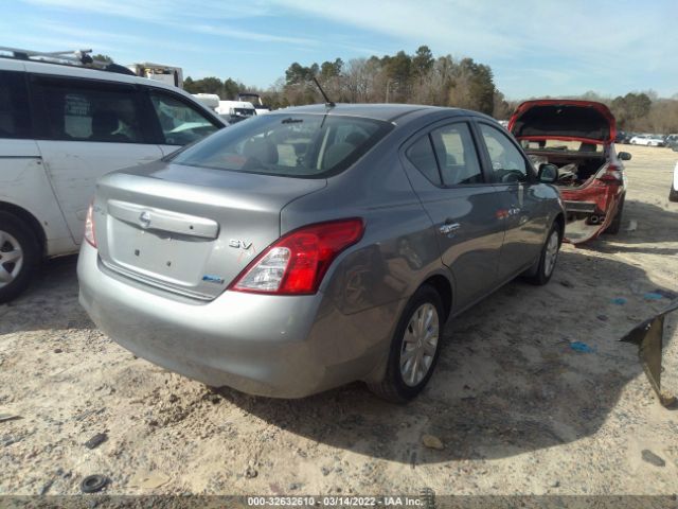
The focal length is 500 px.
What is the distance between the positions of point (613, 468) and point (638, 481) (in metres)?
0.11

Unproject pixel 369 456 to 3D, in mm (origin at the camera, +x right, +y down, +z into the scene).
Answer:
(151, 1012, 2520)

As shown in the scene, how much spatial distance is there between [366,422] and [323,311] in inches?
38.2

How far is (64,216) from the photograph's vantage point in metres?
4.27

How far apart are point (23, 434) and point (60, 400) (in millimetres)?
307

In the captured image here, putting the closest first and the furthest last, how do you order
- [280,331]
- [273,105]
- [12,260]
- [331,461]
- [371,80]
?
[280,331], [331,461], [12,260], [273,105], [371,80]

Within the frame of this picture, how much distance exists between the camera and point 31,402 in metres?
2.83

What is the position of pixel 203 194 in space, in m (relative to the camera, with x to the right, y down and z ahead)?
(-0.61, -0.27, 2.26)

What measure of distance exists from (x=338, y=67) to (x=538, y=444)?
8166cm

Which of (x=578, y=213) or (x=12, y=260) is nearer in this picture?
(x=12, y=260)

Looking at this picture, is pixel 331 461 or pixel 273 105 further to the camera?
pixel 273 105

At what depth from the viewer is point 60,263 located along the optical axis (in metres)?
5.11

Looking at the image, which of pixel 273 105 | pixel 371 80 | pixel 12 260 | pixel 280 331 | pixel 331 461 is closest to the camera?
pixel 280 331

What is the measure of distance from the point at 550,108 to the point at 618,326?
15.6 ft

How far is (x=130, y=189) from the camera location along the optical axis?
8.18 ft

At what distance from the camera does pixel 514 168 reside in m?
4.27

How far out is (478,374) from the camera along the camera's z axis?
3332mm

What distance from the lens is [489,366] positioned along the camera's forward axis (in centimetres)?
346

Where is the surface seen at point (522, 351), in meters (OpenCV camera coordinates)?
(1.36, 0.72, 3.71)

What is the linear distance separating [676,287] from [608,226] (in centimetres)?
237

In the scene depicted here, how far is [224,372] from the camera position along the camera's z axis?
2.24 m

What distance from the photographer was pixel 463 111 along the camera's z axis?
3.68 metres
